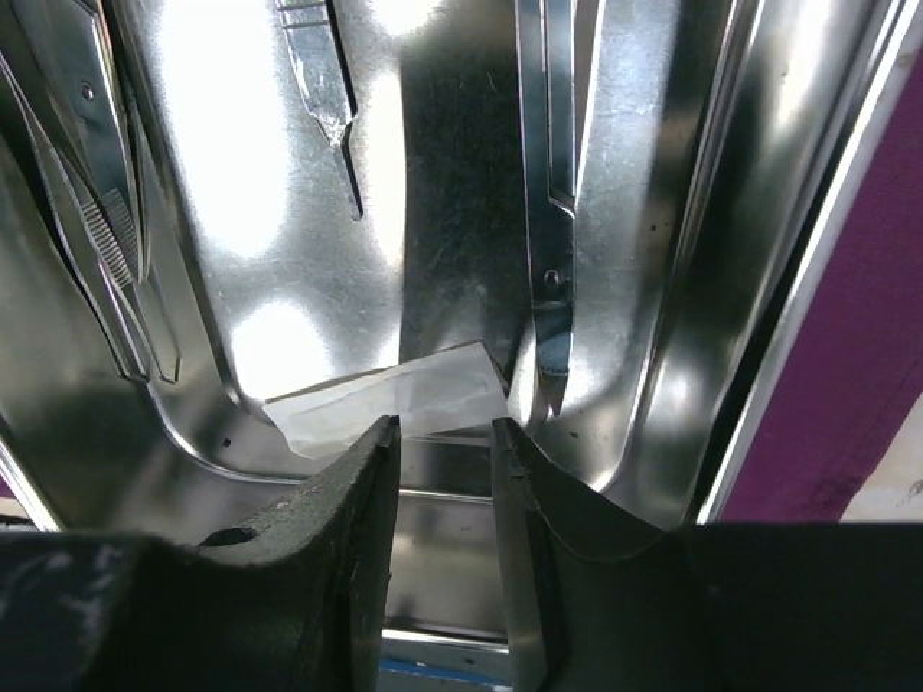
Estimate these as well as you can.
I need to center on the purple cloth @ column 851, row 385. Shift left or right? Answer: Right, judging by the image.
